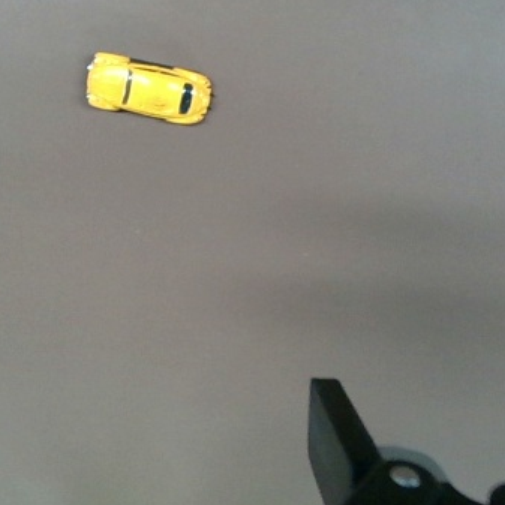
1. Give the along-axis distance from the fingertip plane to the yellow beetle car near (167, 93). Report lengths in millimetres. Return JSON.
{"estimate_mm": 330}
